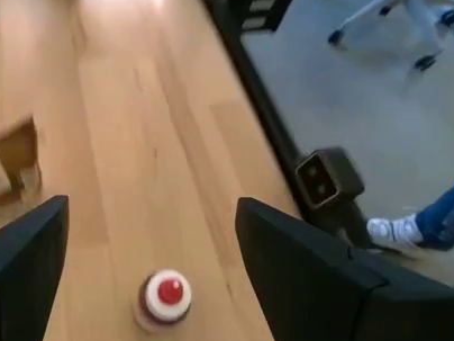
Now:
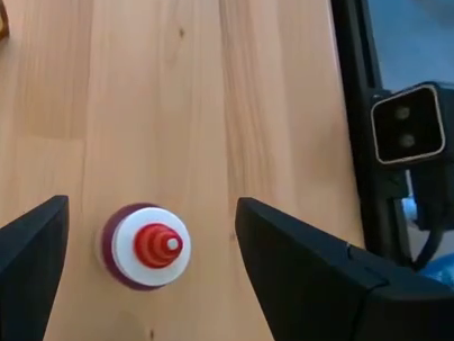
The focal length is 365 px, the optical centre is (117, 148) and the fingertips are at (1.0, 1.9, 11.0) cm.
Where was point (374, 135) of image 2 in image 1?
[304, 189]
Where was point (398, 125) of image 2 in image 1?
[314, 179]
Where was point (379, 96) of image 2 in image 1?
[299, 162]
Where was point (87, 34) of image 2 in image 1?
[93, 171]
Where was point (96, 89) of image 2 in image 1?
[107, 206]
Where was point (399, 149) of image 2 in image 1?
[319, 195]
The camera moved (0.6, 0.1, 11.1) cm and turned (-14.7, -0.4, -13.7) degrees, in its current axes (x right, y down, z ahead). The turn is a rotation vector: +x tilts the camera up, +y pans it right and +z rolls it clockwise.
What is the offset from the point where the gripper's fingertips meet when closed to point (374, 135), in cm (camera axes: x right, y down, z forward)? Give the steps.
Match in image 1: (304, 189)
Lens distortion: small
Without the rotation = (304, 189) rotated by (14.7, 0.4, 13.7) degrees = (301, 139)
Disparity in x = 301 - 374 = -73 px
Pixels from centre = 301 - 117 = 184 px
Depth = (focal length · move right - pixels from centre · move ahead) / disparity = (365 · 0.6 - 184 · 11.1) / (-73) = (219 - 2042.4) / (-73) = -1823.4 / (-73) = 25.0 cm
Right of the camera ≈ 17.8 cm
Down from the camera ≈ -0.9 cm
Offset = (right, down, depth) - fingertips = (17.8, -0.9, 25.0) - (1.0, 1.9, 11.0) = (16.8, -2.8, 14.0) cm
Between the fingers? no
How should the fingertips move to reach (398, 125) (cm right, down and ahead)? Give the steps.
Match in image 1: (314, 179)
Lens distortion: small
Without the rotation = (314, 179) rotated by (14.7, 0.4, 13.7) degrees = (314, 132)
Disparity in x = 314 - 398 = -84 px
Pixels from centre = 314 - 117 = 197 px
Depth = (focal length · move right - pixels from centre · move ahead) / disparity = (365 · 0.6 - 197 · 11.1) / (-84) = (219 - 2186.7) / (-84) = -1967.7 / (-84) = 23.4 cm
Right of the camera ≈ 18.2 cm
Down from the camera ≈ -1.5 cm
Offset = (right, down, depth) - fingertips = (18.2, -1.5, 23.4) - (1.0, 1.9, 11.0) = (17.2, -3.4, 12.4) cm
Between the fingers? no
